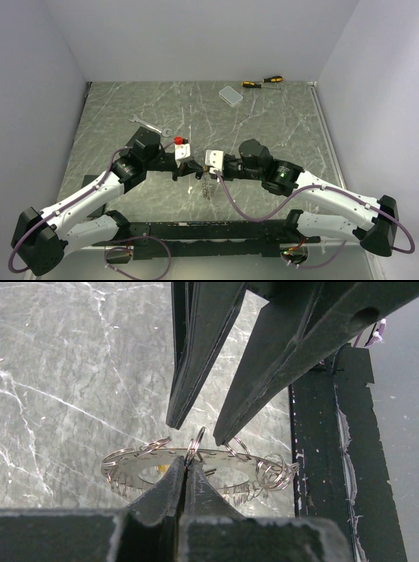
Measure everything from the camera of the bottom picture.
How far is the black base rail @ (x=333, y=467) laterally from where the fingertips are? 17.7cm right
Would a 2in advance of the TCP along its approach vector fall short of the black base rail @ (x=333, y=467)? yes
